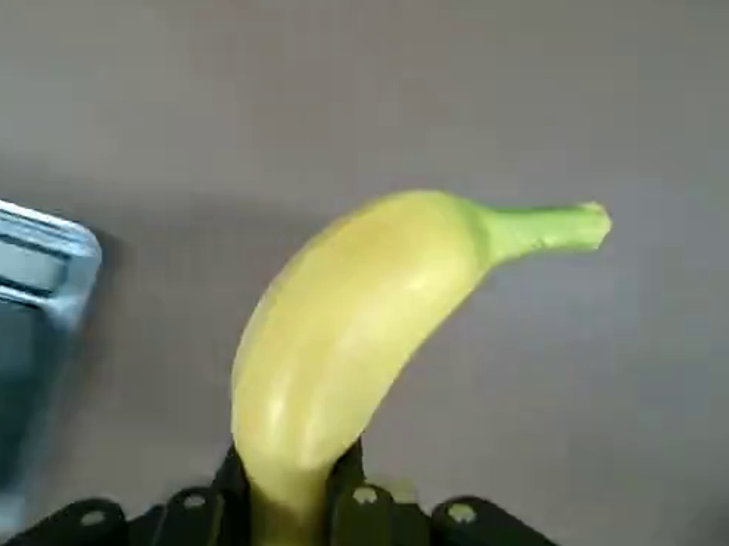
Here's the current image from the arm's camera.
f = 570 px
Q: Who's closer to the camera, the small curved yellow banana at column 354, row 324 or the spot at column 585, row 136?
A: small curved yellow banana at column 354, row 324
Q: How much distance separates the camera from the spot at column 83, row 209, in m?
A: 0.378
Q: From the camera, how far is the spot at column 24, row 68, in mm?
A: 371
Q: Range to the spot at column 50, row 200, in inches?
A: 14.7
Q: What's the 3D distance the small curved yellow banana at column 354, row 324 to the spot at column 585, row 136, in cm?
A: 34.1
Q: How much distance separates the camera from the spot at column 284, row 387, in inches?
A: 4.7
